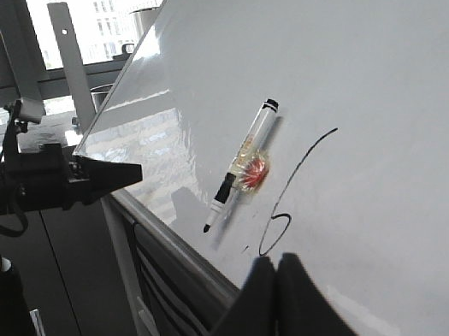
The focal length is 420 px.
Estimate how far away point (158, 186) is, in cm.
55.1
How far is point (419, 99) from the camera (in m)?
0.293
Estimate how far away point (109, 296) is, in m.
1.102
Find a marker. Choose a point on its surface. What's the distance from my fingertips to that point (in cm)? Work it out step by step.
Where the fingertips would meet: at (279, 286), depth ≈ 11.7 cm
Marker: at (261, 126), depth ≈ 39.5 cm
Forward = object depth − fingertip depth = 39.5 − 11.7 = 27.8 cm
Right of the fingertips ≈ -1.6 cm
Down from the fingertips ≈ -7.5 cm
Total distance = √(forward² + right² + down²) = √(27.8² + (-1.6)² + (-7.5)²) = 28.8 cm
